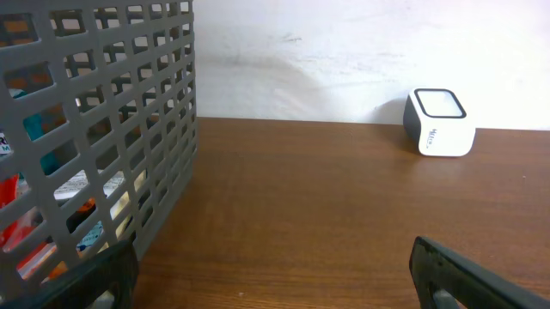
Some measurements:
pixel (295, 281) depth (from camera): 275 millimeters.
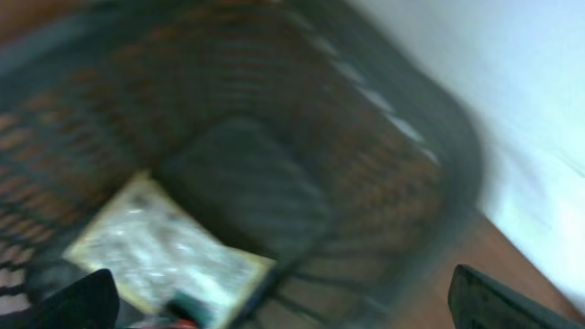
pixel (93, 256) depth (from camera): 412 millimeters.
